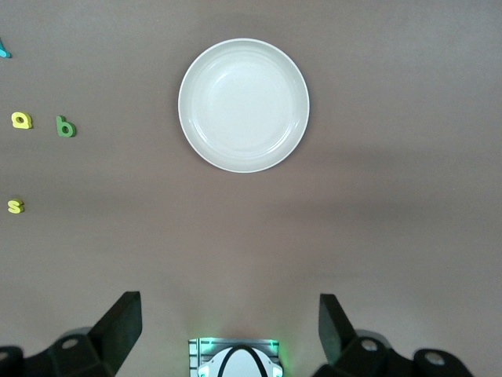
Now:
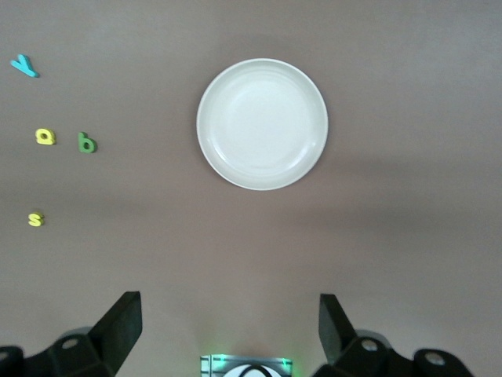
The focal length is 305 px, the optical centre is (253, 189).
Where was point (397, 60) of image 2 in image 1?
[378, 40]
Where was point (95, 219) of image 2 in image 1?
[77, 205]
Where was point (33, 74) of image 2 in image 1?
[5, 54]
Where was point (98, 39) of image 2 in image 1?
[73, 18]
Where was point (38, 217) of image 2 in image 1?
[18, 203]
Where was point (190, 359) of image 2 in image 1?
[179, 343]
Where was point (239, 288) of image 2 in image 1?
[225, 272]
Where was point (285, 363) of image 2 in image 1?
[272, 344]
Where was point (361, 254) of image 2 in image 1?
[344, 235]
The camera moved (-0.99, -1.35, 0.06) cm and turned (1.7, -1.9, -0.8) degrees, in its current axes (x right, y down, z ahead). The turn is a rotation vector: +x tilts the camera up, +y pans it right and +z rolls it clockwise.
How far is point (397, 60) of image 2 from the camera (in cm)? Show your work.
Match in image 1: (378, 40)
Lens distortion: small
With the camera's turn undone = (378, 40) rotated by (-1.7, 1.9, 0.8) degrees = (390, 51)
Shift in y = 51 − 60 = -9 px, too small to triangulate
Depth by eye ≈ 44.6 cm
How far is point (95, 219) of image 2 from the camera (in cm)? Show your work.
Match in image 1: (77, 205)
Lens distortion: small
With the camera's turn undone = (77, 205) rotated by (-1.7, 1.9, 0.8) degrees = (90, 211)
Shift in y = 211 − 219 = -8 px, too small to triangulate
Depth by eye ≈ 54.0 cm
